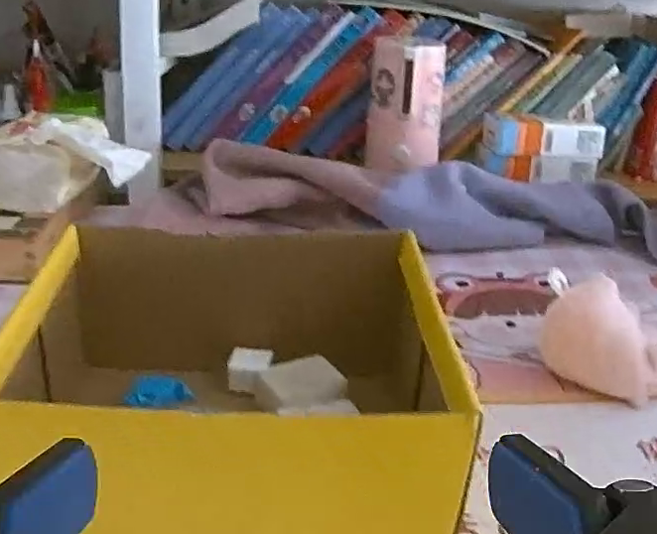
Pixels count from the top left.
<question>Hey, which is nearer the camera, the yellow box at (219,481) or the point at (124,220)? Reply in plain English.</question>
<answer>Looks like the yellow box at (219,481).</answer>
<question>How much distance separates the camera from the point at (217,340)? A rough figure will do. Reply in plain English.</question>
<answer>Its depth is about 21 inches.</answer>
<question>For the point at (412,21) and the point at (241,446), how much farther from the camera is the first? A rough figure will do. Reply in plain English.</question>
<answer>I'd say 21 inches.</answer>
<question>Let me know the depth of the point at (286,459). A rough figure will do. Reply in plain English.</question>
<answer>12 inches or so.</answer>
<question>I need the actual distance from the yellow box at (219,481) to the point at (412,21), not the on-screen one. A rough figure will do. Reply in plain English.</question>
<answer>roughly 27 inches</answer>
<question>Could you tell me how far apart the point at (217,340) and the point at (124,220) really are? A rough figure will do. Reply in plain English.</question>
<answer>approx 12 inches</answer>
